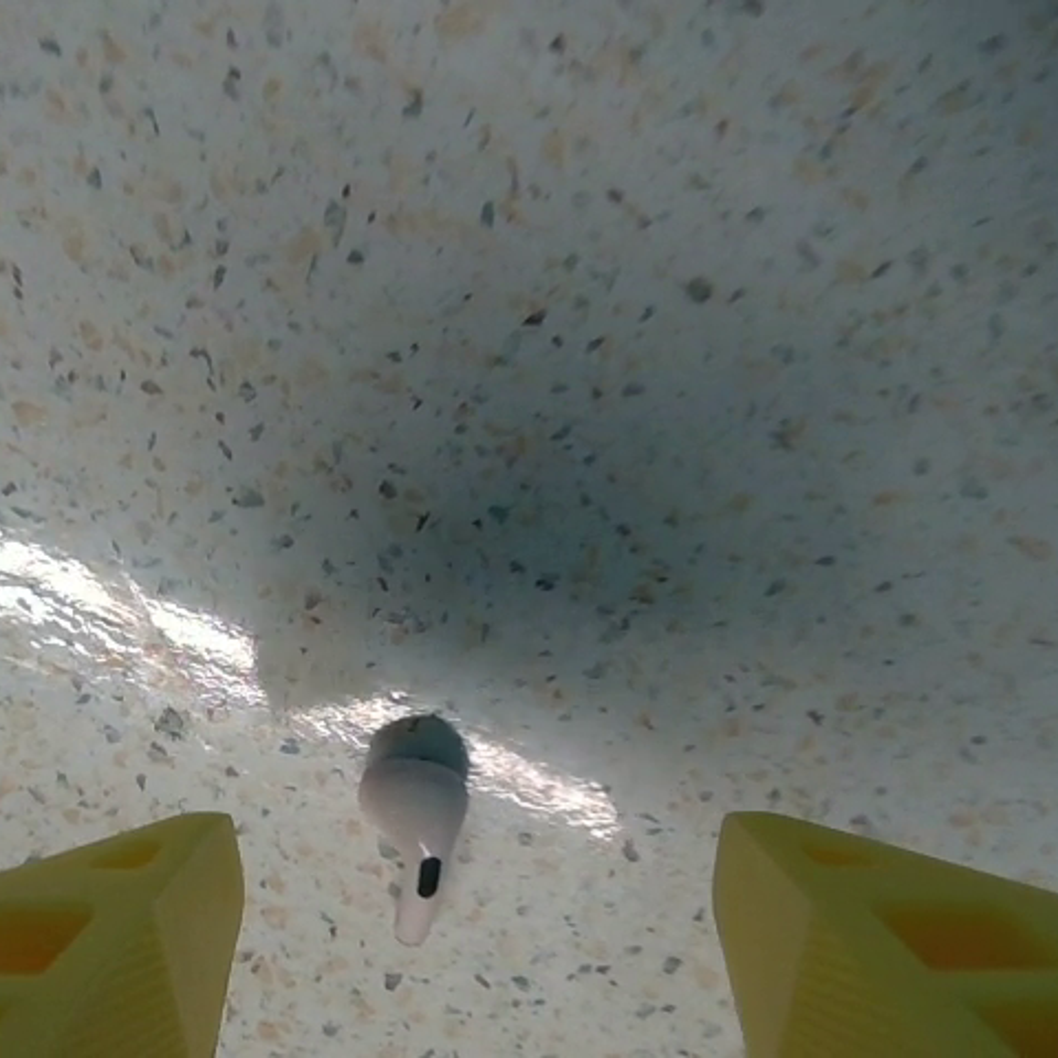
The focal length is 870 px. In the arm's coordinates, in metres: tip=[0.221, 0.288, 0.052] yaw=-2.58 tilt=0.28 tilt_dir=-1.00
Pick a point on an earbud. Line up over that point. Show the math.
Earbud: at (413, 799)
Spot straight below the gripper: (475, 717)
Error right in the picture ~ -0.009 m
Error up in the picture ~ -0.009 m
Picture right, in the arm's axes = (cos(yaw), sin(yaw)) = (cos(-2.58), sin(-2.58)) = (-0.846, -0.533)
Picture up, in the arm's axes = (-sin(yaw), cos(yaw)) = (0.533, -0.846)
Move = error right * picture right + error up * picture up = -0.009 * (-0.846, -0.533) + (-0.009) * (0.533, -0.846) = (0.003, 0.012) m
New position = tip + move = (0.221, 0.288) + (0.003, 0.012) = (0.224, 0.300) m
Distance to move = sqrt(0.003**2 + 0.012**2) = 0.012 m
Lined up before the move (within 0.02 m)? 0.012 < 0.02, so yes
